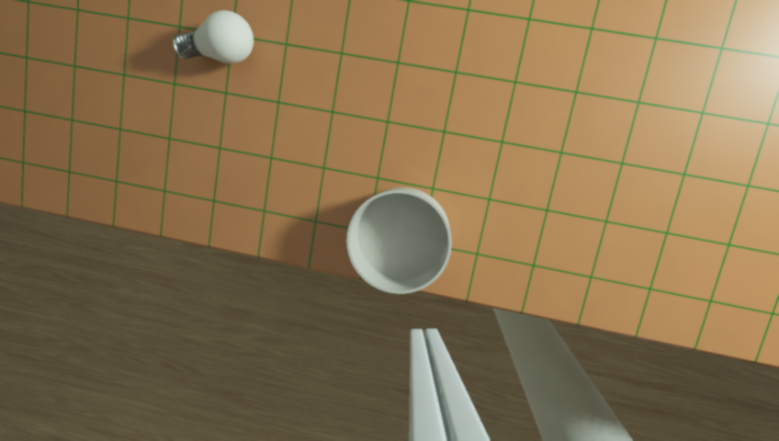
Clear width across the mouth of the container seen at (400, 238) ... 58mm
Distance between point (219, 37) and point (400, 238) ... 157mm
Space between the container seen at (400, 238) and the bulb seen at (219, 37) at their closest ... 113mm
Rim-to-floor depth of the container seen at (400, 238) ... 25mm
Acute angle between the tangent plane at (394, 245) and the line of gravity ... 90°
